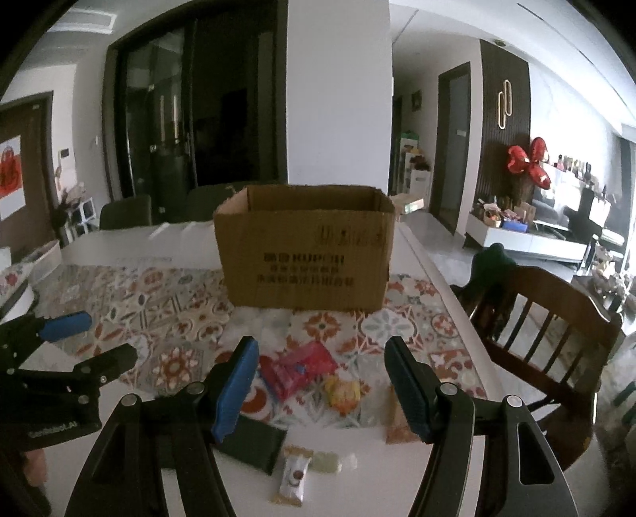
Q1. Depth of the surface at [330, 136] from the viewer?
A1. 48.4 inches.

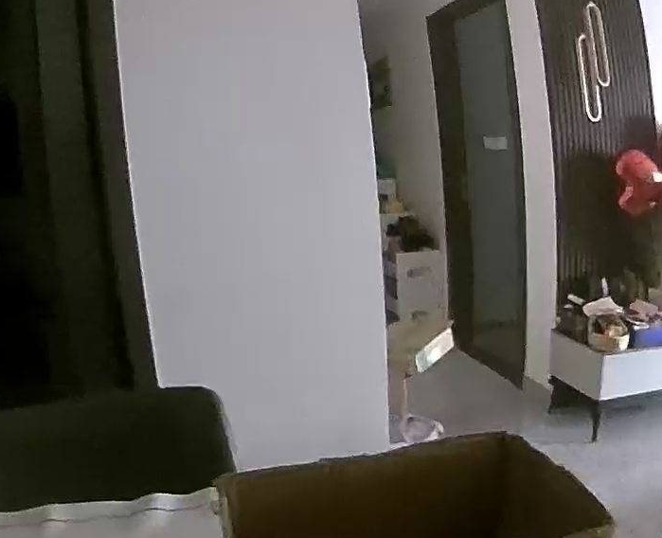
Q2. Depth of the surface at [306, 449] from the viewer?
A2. 59.6 inches.

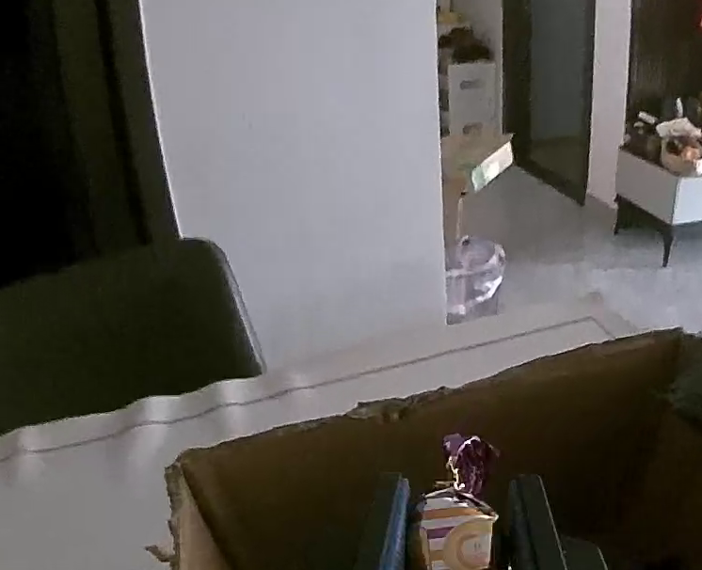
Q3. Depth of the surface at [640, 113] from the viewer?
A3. 82.7 inches.

